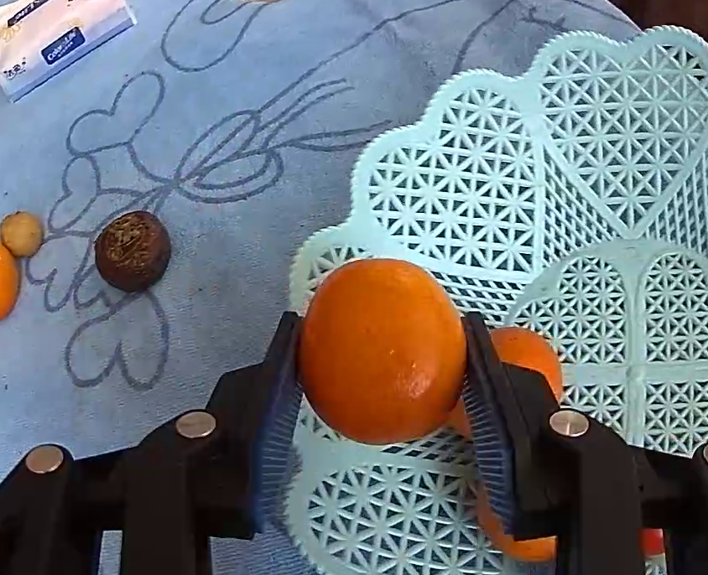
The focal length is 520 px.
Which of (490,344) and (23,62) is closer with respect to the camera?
(490,344)

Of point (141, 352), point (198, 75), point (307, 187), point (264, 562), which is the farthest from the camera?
point (198, 75)

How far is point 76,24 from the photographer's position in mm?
320

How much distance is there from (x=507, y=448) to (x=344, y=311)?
0.045m

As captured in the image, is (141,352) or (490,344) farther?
(141,352)

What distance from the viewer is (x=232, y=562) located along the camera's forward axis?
0.164 m

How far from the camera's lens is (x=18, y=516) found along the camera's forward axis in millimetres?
58

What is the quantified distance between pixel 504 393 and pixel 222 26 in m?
0.319

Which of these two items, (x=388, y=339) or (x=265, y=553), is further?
(x=265, y=553)

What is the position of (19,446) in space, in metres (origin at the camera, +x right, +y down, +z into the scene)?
(-0.157, 0.082, 0.199)

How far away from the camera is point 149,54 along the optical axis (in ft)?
1.030

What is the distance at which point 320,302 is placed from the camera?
4.37 inches

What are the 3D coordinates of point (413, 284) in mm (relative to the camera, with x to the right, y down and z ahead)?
(12, -1, 107)

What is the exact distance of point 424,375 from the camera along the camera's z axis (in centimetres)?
10.2

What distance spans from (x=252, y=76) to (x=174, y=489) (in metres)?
0.264

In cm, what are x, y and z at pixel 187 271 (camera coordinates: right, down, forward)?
(-7.5, -0.5, 22.5)

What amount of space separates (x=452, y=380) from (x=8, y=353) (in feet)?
0.771

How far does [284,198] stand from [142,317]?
86mm

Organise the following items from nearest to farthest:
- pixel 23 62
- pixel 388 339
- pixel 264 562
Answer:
pixel 388 339 → pixel 264 562 → pixel 23 62

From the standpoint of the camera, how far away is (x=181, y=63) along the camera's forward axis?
301 mm

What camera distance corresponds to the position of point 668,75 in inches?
5.76

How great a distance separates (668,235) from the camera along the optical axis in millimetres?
167

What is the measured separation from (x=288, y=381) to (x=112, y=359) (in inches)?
5.78
